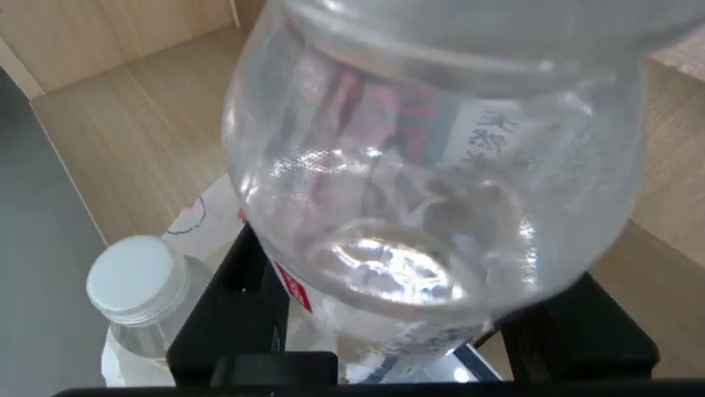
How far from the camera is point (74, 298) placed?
3.490 feet

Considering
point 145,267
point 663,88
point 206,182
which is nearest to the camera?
point 145,267

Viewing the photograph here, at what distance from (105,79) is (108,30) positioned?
0.072 metres

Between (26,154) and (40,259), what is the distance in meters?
0.522

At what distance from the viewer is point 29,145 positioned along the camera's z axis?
4.648ft

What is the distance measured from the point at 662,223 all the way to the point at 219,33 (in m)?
0.692

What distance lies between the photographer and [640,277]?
0.378 metres

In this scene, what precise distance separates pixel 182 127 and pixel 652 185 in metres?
0.566

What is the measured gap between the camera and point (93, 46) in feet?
1.714

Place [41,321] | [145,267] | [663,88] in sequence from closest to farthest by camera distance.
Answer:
[145,267] → [663,88] → [41,321]

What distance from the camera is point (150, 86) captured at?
53.9cm

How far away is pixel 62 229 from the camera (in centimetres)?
119.5

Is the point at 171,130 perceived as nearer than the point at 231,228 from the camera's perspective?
No

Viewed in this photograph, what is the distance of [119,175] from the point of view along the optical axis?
17.26 inches

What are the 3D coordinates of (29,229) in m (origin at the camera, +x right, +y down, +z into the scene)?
(-1.078, 0.107, 1.194)

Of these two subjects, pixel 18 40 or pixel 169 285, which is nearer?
pixel 169 285

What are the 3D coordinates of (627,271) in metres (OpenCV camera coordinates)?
(0.295, 0.079, 0.382)

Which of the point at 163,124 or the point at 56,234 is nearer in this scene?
the point at 163,124

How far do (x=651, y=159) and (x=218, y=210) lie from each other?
43.9cm

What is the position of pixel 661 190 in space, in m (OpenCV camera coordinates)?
(0.324, -0.008, 0.373)

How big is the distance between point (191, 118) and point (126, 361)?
37.3 centimetres

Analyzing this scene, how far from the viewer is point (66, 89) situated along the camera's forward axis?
1.735 ft

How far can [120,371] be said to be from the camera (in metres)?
0.207
